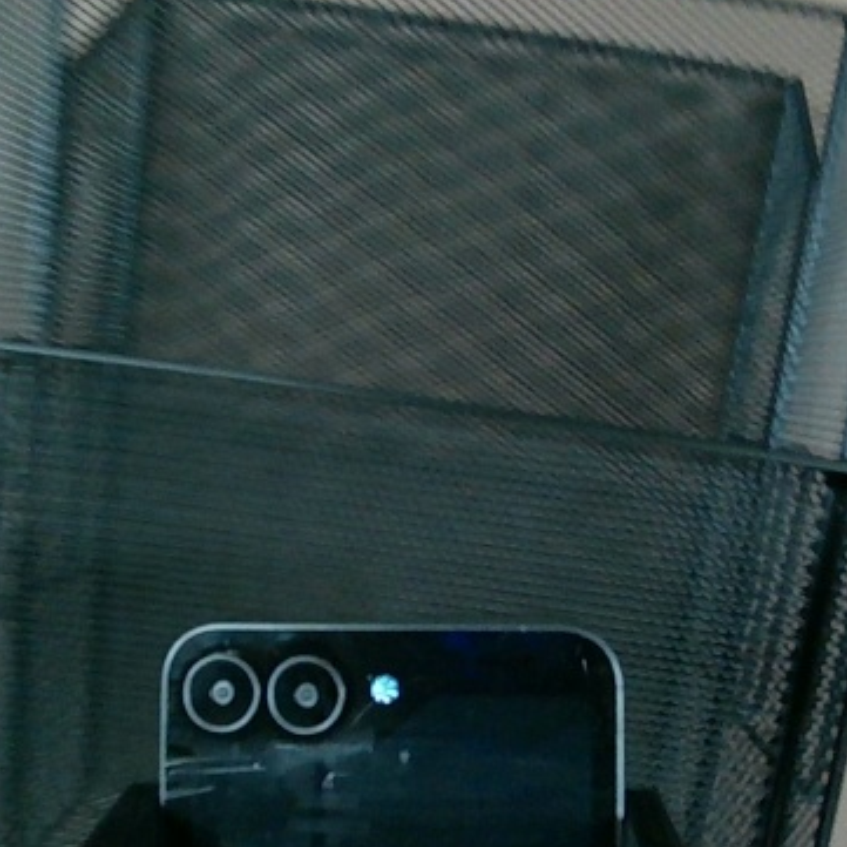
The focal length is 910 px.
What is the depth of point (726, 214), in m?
0.34
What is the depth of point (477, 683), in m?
0.14
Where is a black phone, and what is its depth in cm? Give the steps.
Location: (395, 796)
Endpoints: (166, 838), (617, 842)
Size in the image = sqrt((617 - 166)^2 + (842 - 838)^2) = 451 px
True size ≈ 7.1 cm
Distance from the camera = focal length * true size / size in the image = 910 * 7.1 / 451 = 14.3 cm
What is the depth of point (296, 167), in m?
0.34
